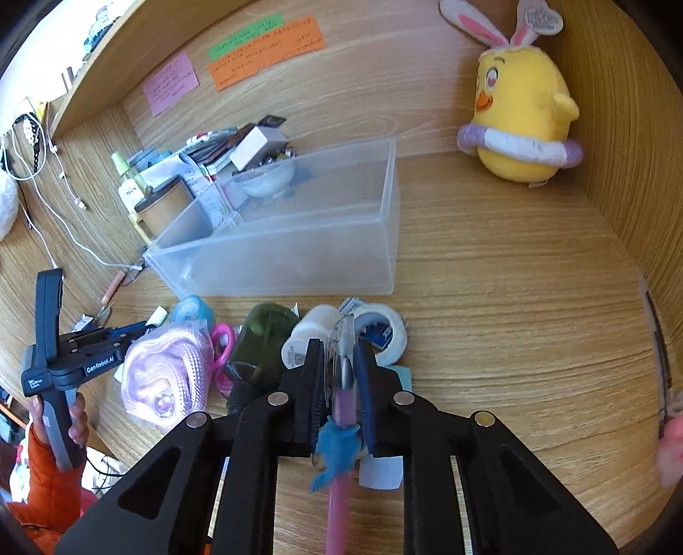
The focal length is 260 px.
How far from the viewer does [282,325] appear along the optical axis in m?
0.166

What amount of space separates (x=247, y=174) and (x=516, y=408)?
1.204 ft

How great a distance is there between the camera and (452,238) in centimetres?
22.4

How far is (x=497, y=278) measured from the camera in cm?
17.8

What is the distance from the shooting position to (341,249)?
176 millimetres

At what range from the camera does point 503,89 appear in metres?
0.174

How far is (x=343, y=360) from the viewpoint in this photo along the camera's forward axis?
0.348 ft

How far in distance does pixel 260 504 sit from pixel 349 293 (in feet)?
0.585

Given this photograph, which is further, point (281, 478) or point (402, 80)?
point (402, 80)

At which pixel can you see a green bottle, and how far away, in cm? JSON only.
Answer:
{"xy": [264, 341], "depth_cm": 15.5}

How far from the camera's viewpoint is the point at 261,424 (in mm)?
64

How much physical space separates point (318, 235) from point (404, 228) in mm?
119

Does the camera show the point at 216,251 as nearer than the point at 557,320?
No

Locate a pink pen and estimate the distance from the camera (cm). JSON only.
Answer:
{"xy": [343, 401], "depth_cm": 9.9}

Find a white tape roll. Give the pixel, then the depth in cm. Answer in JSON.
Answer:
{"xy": [384, 333], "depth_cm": 15.8}

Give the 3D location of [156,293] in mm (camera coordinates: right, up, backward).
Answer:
(-266, -14, -327)

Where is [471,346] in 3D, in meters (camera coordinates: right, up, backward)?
(0.086, -0.039, -0.151)

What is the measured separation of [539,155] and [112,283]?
689 mm

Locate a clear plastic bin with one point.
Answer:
[299, 264]

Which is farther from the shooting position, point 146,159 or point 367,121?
point 146,159

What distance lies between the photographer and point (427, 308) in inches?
7.16
